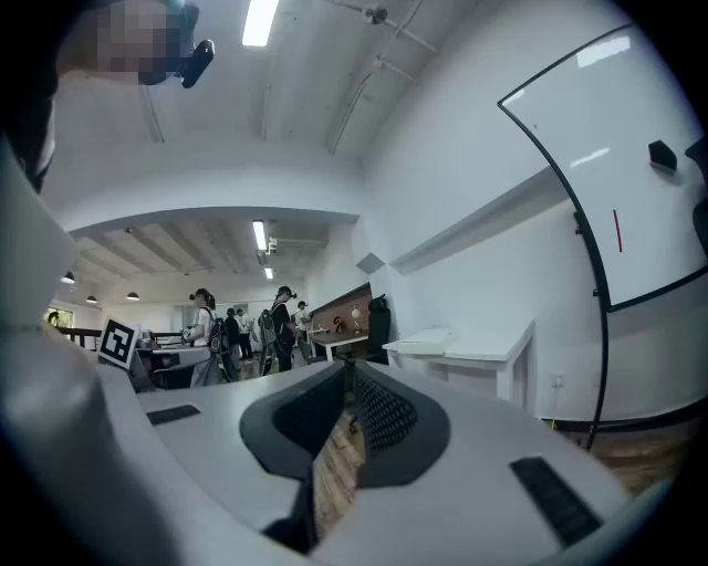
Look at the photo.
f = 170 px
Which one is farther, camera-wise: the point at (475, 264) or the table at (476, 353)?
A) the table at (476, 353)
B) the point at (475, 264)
B
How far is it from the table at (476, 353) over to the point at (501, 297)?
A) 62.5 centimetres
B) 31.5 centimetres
A
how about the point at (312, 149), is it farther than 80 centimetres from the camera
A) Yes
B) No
A
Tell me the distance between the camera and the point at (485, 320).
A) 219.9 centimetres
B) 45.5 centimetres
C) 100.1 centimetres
C
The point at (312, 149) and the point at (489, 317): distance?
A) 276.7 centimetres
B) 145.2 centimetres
A
